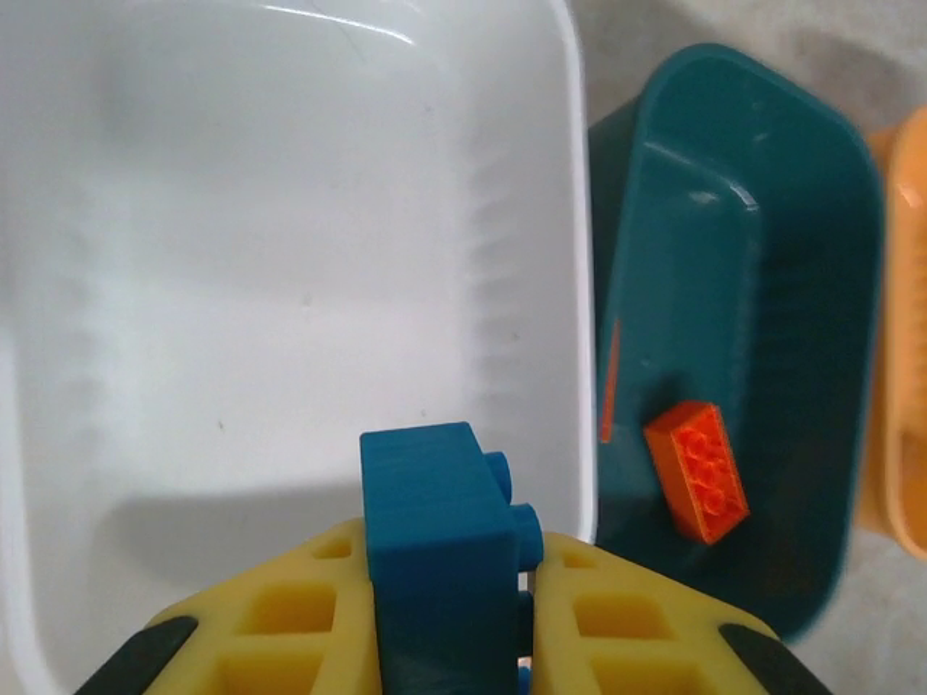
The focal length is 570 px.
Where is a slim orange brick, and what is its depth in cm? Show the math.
Location: (687, 440)
Endpoints: (676, 405), (720, 537)
Size in the image = sqrt((720 - 676)^2 + (537 - 405)^2) = 139 px
Physical size ≈ 6.9 cm
Depth = focal length * physical size / size in the image = 570 * 6.9 / 139 = 28.3 cm
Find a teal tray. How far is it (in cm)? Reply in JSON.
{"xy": [739, 188], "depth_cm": 31.1}
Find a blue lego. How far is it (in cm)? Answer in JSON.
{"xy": [449, 546], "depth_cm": 6.6}
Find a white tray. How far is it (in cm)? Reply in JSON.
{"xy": [294, 217], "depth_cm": 21.2}
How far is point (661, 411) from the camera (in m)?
0.296
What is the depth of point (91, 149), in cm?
18.4
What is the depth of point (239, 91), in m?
0.202
